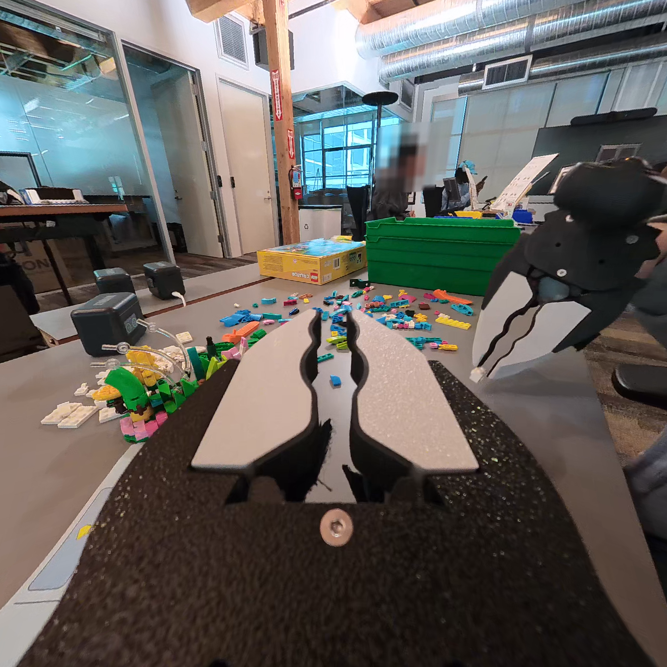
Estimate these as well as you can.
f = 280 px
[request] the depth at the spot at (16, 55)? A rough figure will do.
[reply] 96 in
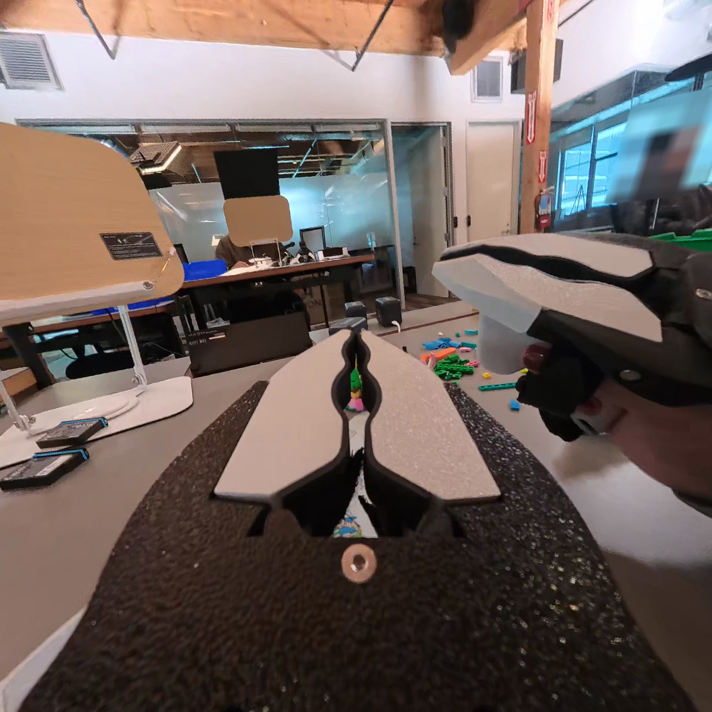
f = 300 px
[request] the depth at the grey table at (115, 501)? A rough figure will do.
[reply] 10 in
